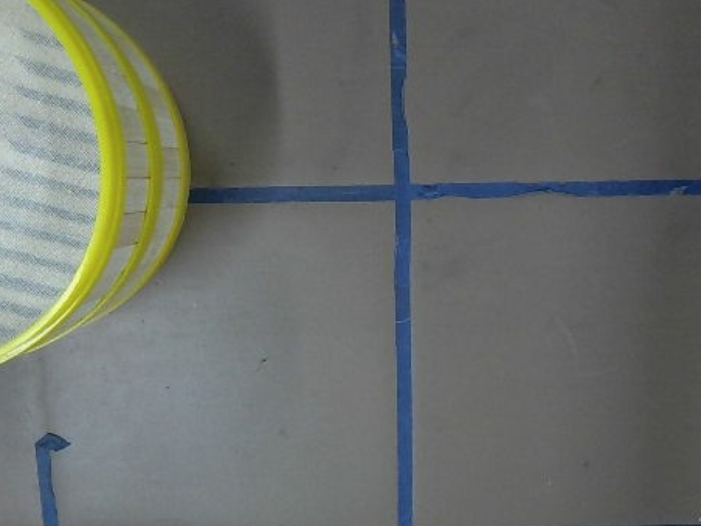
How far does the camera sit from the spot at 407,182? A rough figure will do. 18 in
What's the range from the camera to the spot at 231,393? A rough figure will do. 19 in
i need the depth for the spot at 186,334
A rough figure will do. 19 in
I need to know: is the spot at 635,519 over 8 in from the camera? Yes
